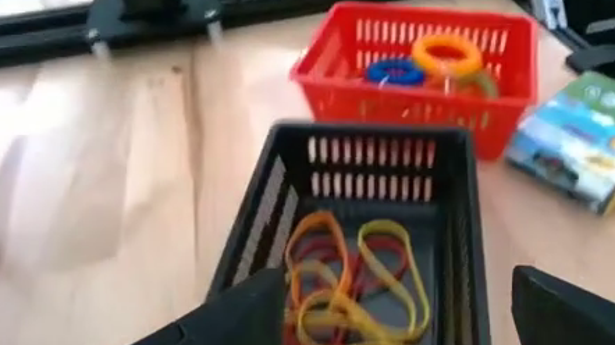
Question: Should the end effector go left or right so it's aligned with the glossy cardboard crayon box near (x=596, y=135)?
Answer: right

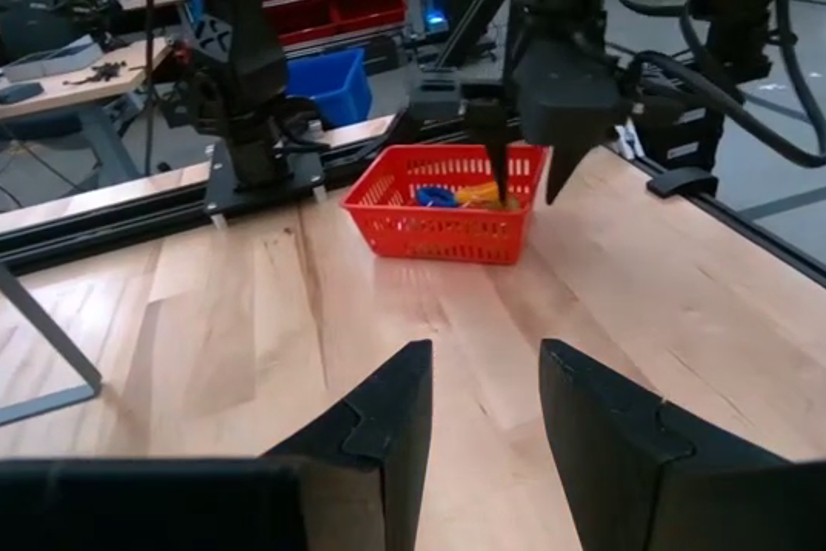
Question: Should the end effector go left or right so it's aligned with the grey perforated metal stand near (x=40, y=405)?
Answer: left

